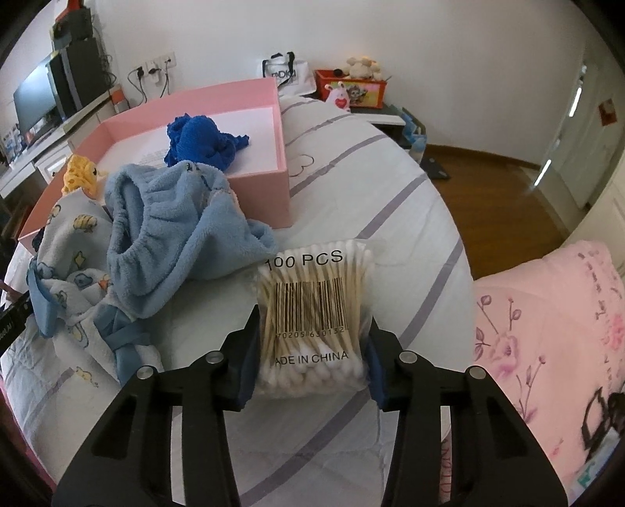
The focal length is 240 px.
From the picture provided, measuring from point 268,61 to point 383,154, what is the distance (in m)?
1.099

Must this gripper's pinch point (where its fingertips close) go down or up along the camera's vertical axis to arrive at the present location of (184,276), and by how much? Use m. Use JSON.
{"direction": "up", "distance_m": 0.025}

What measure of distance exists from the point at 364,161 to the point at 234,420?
0.224m

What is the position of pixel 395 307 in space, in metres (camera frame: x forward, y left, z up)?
(0.130, -0.049, -0.032)

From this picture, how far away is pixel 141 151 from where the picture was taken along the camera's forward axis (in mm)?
239

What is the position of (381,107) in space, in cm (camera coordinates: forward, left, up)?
(108.8, -38.5, 76.9)

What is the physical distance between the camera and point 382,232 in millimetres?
163

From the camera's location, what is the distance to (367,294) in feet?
0.320

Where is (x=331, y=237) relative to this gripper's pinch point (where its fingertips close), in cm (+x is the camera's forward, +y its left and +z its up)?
(2.9, -1.3, 4.5)

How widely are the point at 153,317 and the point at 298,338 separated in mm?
90

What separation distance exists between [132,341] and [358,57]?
146.6cm

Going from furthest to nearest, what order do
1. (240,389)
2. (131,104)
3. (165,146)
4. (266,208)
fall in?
(131,104) → (165,146) → (266,208) → (240,389)

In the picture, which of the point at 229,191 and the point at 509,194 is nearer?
the point at 229,191

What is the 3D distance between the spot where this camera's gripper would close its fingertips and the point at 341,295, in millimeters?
39

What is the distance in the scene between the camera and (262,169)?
7.94 inches

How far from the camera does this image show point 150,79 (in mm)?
837

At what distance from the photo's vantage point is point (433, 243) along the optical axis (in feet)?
0.520

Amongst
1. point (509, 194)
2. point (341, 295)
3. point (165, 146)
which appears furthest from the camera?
point (509, 194)

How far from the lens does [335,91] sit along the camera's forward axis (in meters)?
0.933

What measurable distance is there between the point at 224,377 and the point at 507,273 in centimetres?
52.2

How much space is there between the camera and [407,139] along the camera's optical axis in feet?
3.690

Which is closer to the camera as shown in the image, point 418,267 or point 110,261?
point 110,261

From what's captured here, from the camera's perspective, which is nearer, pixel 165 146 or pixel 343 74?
pixel 165 146

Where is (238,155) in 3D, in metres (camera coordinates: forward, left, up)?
(0.217, 0.070, 0.094)

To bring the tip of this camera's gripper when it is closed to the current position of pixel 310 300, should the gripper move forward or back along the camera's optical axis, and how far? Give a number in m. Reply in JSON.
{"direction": "back", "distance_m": 0.031}

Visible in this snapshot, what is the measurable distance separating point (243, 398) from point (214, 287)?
0.081 meters

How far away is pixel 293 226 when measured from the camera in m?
0.163
